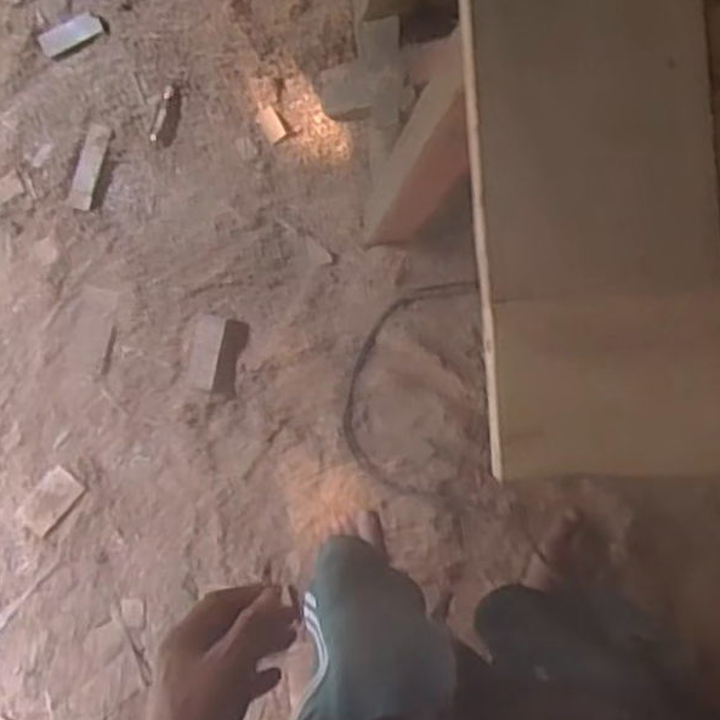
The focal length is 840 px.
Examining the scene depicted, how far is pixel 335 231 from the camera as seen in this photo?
1.186 m

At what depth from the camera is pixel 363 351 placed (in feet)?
3.977

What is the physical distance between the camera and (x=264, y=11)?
108.3 cm

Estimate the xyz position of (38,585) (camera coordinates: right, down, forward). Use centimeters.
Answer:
(-47.0, 33.0, 122.0)

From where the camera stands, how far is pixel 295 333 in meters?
1.199

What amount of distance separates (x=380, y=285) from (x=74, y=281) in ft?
1.428

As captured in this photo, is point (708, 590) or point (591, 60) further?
point (708, 590)

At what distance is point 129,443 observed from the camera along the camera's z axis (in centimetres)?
122.3

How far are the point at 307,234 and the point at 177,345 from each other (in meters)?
0.243

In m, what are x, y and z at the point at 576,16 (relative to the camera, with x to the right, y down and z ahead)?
(0.118, -0.188, 0.456)

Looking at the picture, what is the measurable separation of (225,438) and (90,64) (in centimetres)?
55.3

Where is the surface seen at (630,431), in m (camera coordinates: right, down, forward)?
(0.148, 0.039, 0.460)

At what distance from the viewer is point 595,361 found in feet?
1.517

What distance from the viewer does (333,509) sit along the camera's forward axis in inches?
47.98

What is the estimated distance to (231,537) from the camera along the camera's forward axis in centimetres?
122.6

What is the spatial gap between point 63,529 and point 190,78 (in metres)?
0.667

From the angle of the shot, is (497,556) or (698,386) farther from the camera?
(497,556)

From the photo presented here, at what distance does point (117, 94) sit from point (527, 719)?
98.9cm

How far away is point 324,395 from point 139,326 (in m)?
0.283

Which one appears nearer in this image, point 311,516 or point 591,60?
point 591,60

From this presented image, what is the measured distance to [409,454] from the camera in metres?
1.218

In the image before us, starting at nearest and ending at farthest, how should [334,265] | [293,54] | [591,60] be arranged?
[591,60] < [293,54] < [334,265]

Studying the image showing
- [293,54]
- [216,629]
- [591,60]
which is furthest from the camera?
[293,54]
